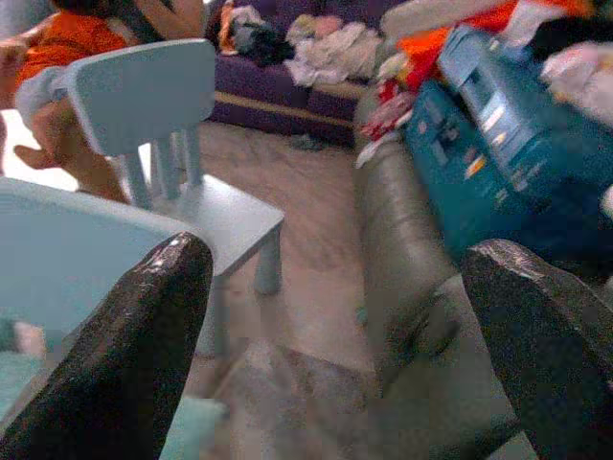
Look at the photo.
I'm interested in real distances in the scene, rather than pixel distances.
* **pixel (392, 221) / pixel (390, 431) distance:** 0.46 metres
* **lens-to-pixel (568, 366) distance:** 0.07 metres
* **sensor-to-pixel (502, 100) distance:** 0.70 metres
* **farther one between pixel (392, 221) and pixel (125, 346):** pixel (392, 221)
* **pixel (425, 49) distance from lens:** 1.13 metres
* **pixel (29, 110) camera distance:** 1.01 metres
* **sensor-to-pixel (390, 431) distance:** 0.83 metres
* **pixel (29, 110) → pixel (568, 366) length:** 1.25 metres
